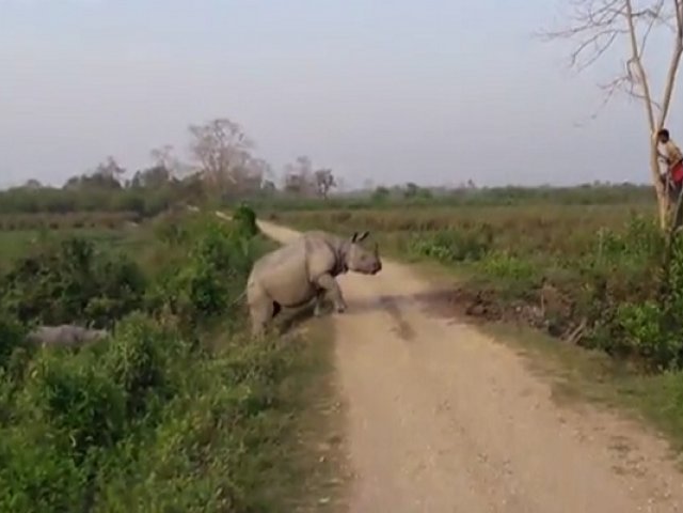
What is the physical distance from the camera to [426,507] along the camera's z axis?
6937 mm

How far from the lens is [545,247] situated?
2521 centimetres

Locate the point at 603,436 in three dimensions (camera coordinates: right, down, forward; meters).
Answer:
(2.10, 1.44, 8.57)

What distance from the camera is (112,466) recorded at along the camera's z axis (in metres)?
8.56

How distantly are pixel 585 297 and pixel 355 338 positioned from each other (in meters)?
3.13

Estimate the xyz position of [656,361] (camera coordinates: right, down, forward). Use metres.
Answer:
(3.51, 1.17, 11.91)

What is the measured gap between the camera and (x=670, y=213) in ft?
43.5

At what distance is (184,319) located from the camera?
17662mm

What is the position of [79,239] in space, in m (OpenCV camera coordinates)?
(-5.46, -0.34, 22.39)

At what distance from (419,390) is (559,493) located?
324 cm

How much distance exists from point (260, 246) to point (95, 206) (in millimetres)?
38125

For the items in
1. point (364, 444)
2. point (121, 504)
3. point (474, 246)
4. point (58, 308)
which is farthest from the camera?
point (474, 246)

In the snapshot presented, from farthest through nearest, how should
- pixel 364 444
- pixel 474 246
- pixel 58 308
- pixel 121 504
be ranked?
pixel 474 246
pixel 58 308
pixel 364 444
pixel 121 504

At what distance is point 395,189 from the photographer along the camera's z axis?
75.1 m

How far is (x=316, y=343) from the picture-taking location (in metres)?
12.9

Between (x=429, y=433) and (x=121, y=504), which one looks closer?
(x=121, y=504)

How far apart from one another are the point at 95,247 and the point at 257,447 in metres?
15.8

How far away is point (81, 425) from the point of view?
30.6ft

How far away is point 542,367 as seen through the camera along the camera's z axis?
11195 millimetres

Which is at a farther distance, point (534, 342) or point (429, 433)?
point (534, 342)

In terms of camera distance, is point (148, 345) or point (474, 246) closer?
point (148, 345)

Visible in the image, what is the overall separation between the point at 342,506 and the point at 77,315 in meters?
14.3

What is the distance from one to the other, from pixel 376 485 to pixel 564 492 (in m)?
1.28
